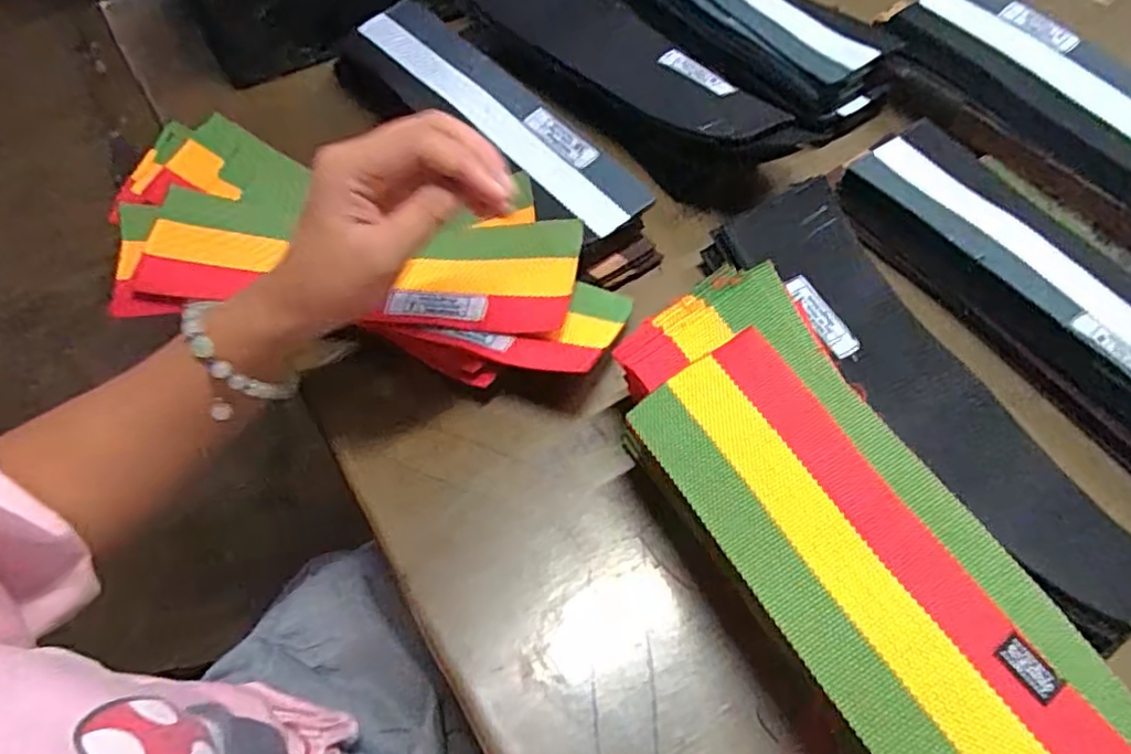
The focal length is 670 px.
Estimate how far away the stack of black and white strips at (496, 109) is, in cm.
49.7
